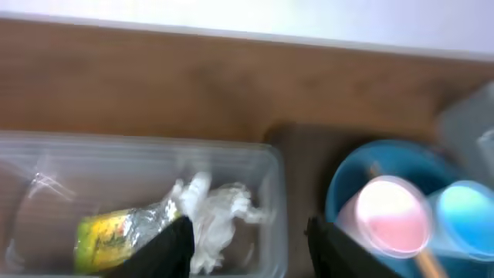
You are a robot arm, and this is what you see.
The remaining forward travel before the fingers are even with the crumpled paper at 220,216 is 15.6 centimetres.
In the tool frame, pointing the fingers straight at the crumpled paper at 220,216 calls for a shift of 3.3 centimetres to the left and 14.1 centimetres down.
